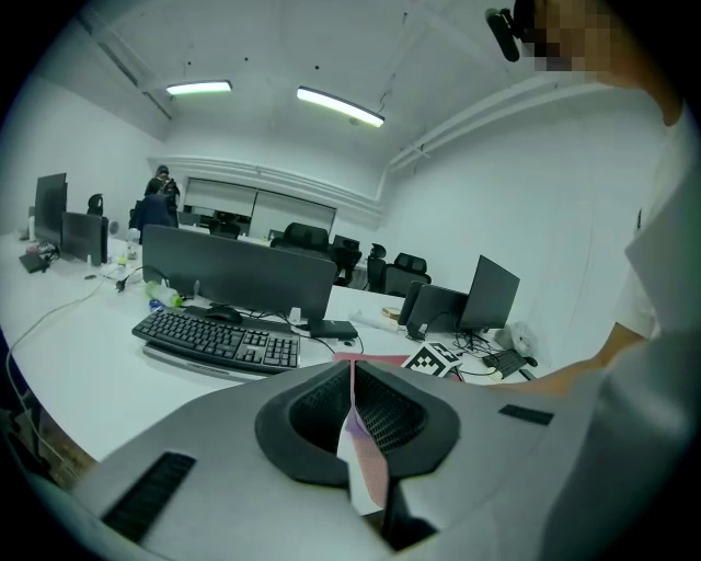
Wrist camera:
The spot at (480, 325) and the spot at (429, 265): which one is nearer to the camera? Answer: That's the spot at (480, 325).
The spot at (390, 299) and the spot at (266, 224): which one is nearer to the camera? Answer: That's the spot at (390, 299).
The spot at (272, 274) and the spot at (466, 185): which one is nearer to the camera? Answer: That's the spot at (272, 274).
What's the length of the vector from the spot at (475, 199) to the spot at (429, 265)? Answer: approx 0.97 m
